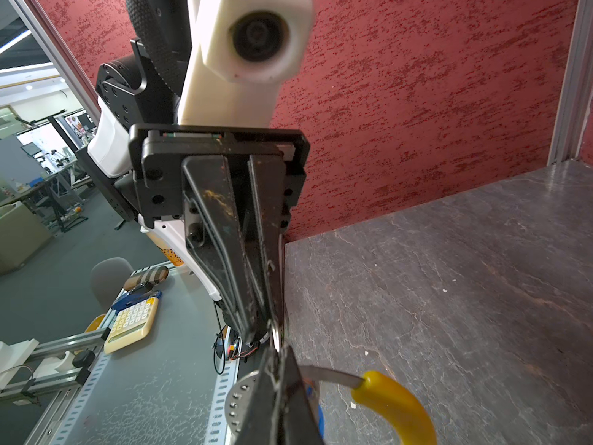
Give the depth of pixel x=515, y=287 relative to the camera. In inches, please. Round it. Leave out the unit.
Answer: 18
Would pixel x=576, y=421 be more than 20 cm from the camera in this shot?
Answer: yes
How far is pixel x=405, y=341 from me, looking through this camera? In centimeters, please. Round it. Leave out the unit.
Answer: 45
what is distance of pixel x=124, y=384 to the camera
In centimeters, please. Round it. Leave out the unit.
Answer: 55
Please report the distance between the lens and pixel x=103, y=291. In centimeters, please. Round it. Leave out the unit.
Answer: 102
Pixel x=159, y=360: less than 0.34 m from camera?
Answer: no
